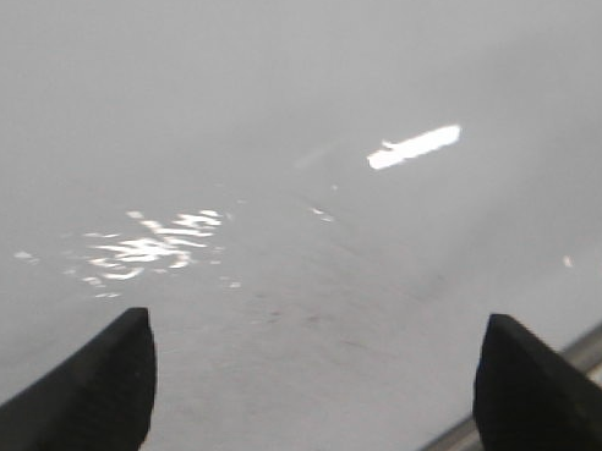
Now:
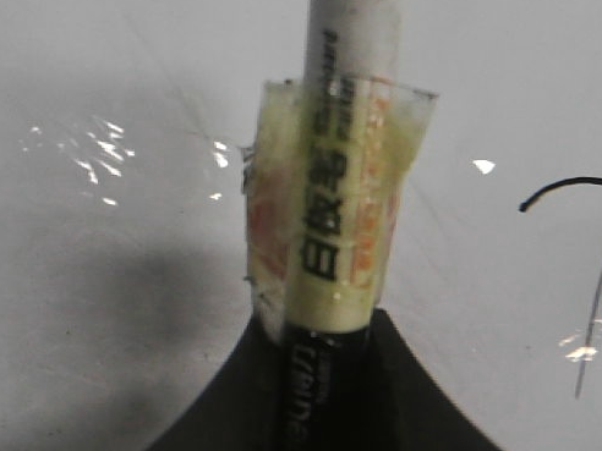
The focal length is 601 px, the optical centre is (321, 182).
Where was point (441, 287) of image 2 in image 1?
[355, 257]
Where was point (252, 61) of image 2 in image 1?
[161, 166]
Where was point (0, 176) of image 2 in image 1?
[33, 302]
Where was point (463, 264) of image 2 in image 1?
[364, 236]
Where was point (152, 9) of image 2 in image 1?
[84, 163]
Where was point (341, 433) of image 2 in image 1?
moved
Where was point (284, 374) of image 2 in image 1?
on the gripper
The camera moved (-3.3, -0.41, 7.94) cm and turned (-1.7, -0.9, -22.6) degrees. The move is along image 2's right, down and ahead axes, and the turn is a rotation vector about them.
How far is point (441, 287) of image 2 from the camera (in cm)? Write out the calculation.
In image 1: (355, 257)
Lens distortion: small
Corrected for the turn = (355, 257) rotated by (1.7, 0.9, 22.6) degrees = (336, 249)
Shift in x = 336 - 441 = -105 px
Pixels from centre = 336 - 321 = 15 px
Depth = (focal length · move right - pixels from centre · move ahead) / shift = (601 · (-3.3) - 15 · 7.94) / (-105) = (-1983.3 - 119.1) / (-105) = -2102.4 / (-105) = 20.0 cm
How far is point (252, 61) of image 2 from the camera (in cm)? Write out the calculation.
In image 1: (161, 166)
Lens distortion: small
Corrected for the turn = (161, 166) rotated by (1.7, 0.9, 22.6) degrees = (192, 90)
Shift in x = 192 - 252 = -60 px
Pixels from centre = 192 - 321 = -129 px
Depth = (focal length · move right - pixels from centre · move ahead) / shift = (601 · (-3.3) - (-129) · 7.94) / (-60) = (-1983.3 - (-1024.26)) / (-60) = -959.04 / (-60) = 16.0 cm
